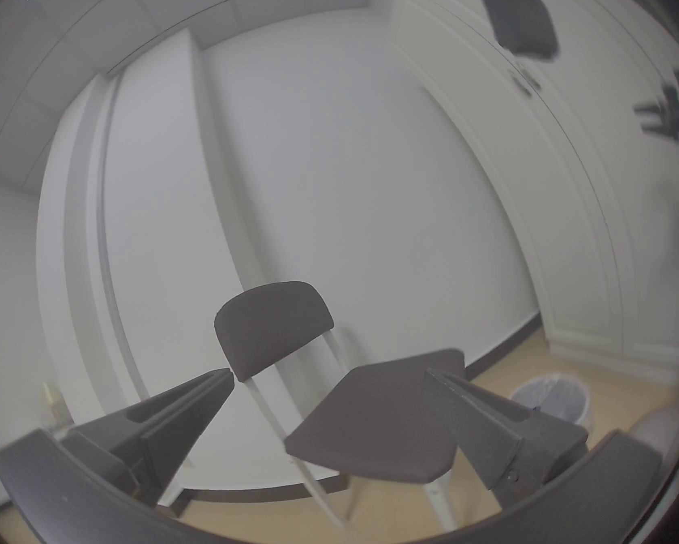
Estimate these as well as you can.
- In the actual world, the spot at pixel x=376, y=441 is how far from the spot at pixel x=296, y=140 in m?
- 1.196m.
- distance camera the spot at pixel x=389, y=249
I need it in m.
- 0.920m.
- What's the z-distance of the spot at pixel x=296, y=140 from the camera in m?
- 0.946m.
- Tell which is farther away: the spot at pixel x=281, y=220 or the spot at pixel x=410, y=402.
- The spot at pixel x=281, y=220.
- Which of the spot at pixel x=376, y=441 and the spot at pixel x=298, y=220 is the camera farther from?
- The spot at pixel x=298, y=220.
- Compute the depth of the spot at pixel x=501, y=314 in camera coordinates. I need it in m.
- 0.916m.
